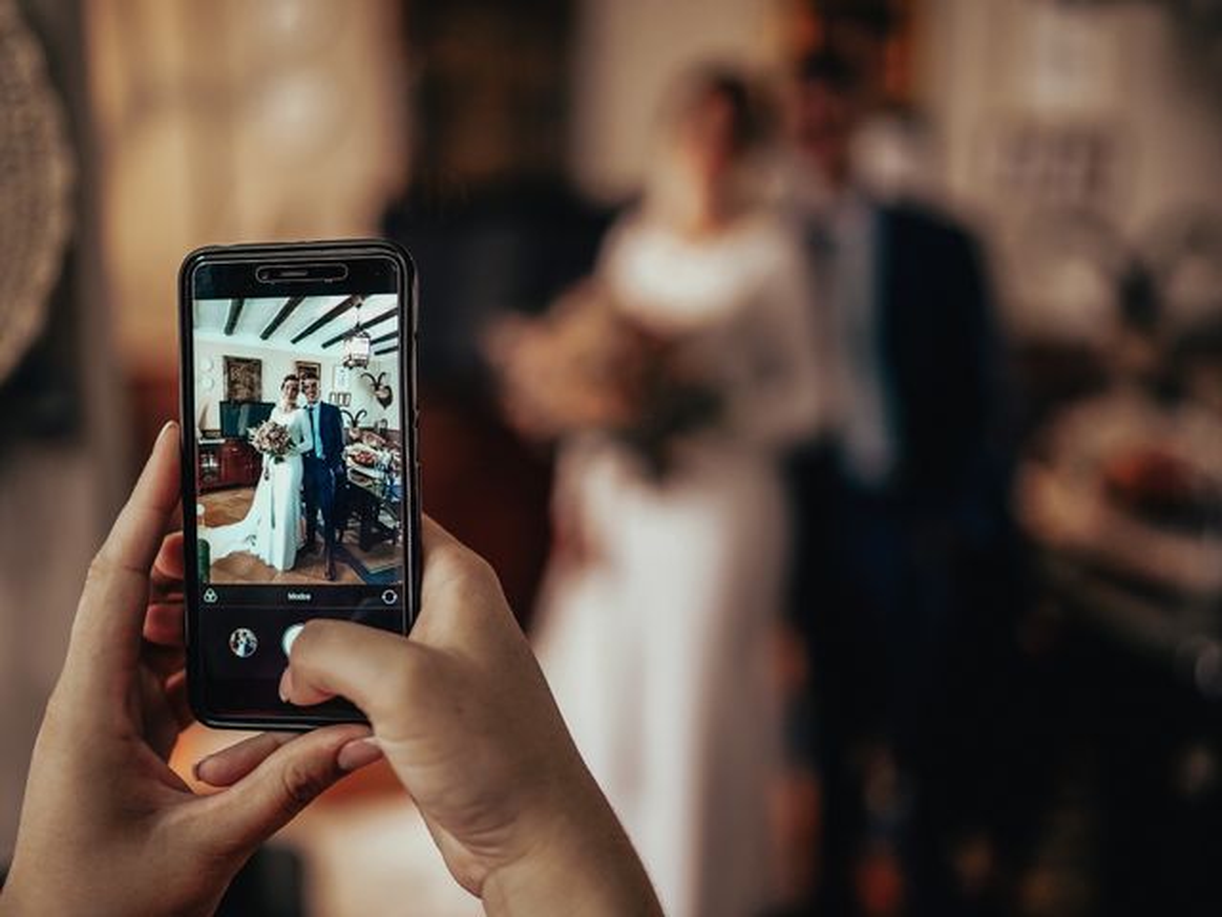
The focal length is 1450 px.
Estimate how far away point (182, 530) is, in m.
0.453
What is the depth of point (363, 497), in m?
0.438
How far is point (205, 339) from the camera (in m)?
0.449
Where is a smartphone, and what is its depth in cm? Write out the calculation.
Location: (294, 463)
Edge pixels: (272, 726), (314, 245)
Span in pixels = sqrt((314 - 272)^2 + (726 - 245)^2) = 483 px
True span: about 14.8 cm
Depth = focal length * true span / span in pixels = 1450 * 14.8 / 483 = 44.4 cm
